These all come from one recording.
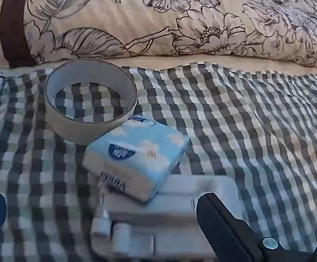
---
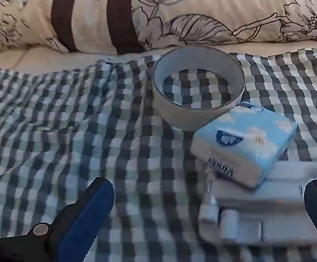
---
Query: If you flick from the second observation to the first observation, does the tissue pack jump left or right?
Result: left
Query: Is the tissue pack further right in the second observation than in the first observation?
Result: yes
